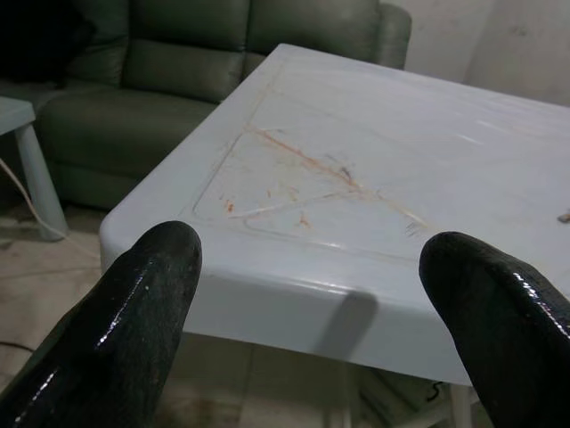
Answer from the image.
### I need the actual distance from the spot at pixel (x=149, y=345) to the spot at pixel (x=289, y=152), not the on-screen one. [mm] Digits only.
234

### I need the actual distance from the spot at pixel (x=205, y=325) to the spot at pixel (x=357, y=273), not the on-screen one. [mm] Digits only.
77

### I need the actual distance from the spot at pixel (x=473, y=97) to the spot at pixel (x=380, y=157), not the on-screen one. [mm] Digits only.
509

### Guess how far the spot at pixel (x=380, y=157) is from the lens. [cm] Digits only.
31.6

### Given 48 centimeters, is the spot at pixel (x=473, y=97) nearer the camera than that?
no

